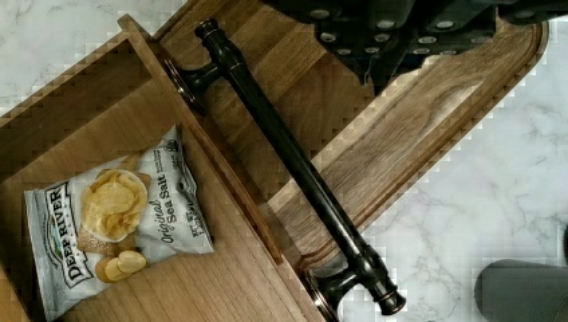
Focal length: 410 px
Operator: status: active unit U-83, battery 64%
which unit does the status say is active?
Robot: the active unit is U-83.
Operator: In this picture, how far from the camera is point <252, 23>?
Robot: ~45 cm.
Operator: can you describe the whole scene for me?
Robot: an open wooden drawer with a bag of deep river original sea salt chips inside sits on the left, with a dark, shiny bar handle on its front. behind the handle is a wooden board with a rounded corner, resting on a white marble-look surface. black gripper parts poke in at the top, and there's a dark rounded object at the lower right.
Operator: What's the depth to point <146, 125>?
Robot: ~44 cm.
Operator: how far away is point <62, 176> from the camera in this shot
Robot: ~44 cm.
Operator: Can you tell how far the chip bag at <121, 222> is from the camera?
Robot: ~38 cm.
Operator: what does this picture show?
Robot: it shows a view from above of a bag of chips in an open wooden drawer, next to a wooden board on a marble-look surface.
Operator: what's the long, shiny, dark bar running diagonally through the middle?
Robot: it's the handle on the front of the drawer.
